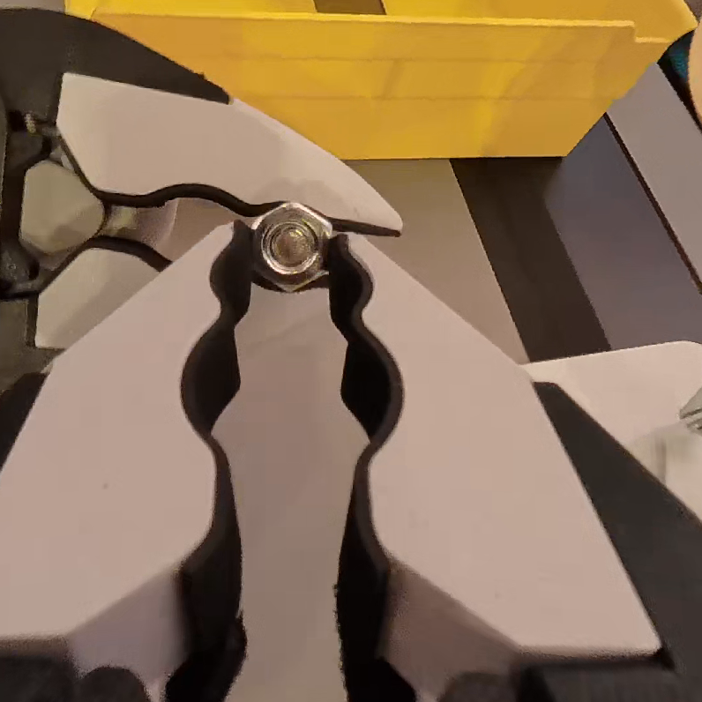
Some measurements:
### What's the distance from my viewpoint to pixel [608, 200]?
16.8 inches

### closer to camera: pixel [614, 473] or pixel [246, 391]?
pixel [614, 473]

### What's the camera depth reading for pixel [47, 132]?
6.5 inches

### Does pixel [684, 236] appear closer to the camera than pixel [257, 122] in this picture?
no

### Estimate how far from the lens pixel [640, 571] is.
2.9 inches

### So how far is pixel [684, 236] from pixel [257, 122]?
13.1 inches

